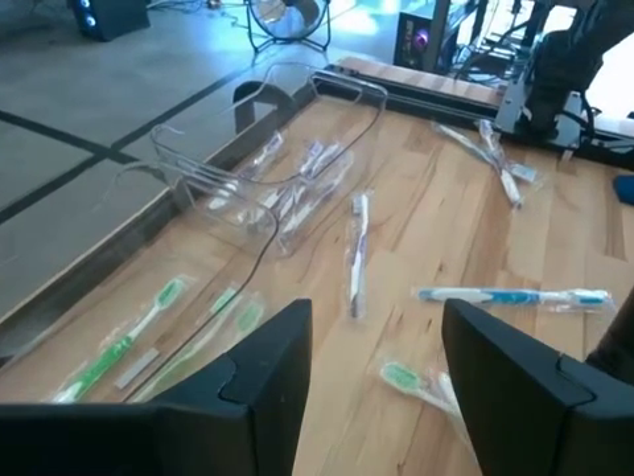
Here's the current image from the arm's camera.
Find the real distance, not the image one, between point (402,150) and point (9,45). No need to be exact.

Approximately 3824 mm.

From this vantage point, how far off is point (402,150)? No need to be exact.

Depth: 627 mm.

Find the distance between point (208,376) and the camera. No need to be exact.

65 mm.

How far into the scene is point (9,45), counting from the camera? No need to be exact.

I'd estimate 3311 mm.

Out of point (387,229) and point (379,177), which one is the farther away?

That would be point (379,177).

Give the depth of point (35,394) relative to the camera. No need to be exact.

The camera is 343 mm from point (35,394).

